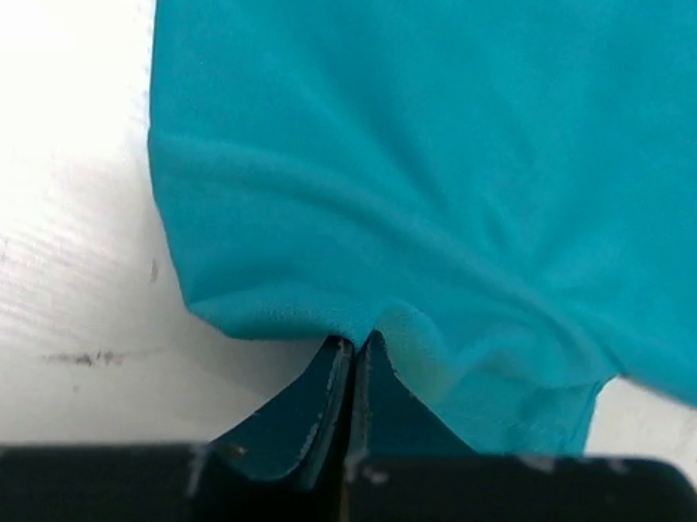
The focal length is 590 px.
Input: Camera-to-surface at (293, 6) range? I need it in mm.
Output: 156 mm
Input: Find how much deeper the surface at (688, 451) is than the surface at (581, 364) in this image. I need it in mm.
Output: 35 mm
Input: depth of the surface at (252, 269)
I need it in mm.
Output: 160 mm
